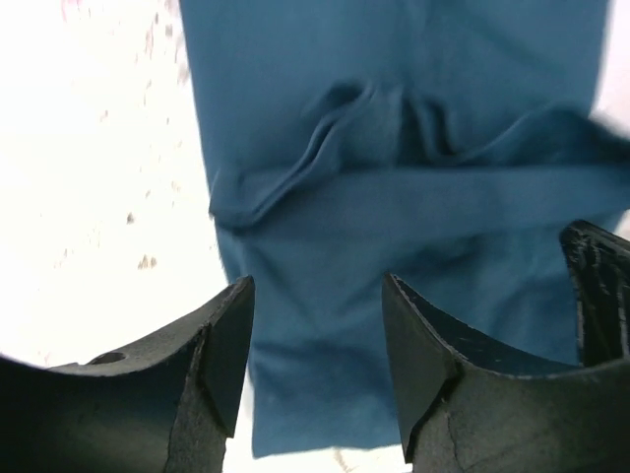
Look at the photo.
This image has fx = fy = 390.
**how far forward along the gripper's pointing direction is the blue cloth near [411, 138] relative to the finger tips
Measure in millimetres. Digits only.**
91

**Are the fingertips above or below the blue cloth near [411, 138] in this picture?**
below

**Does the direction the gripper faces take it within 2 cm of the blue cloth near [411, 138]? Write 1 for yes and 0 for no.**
0

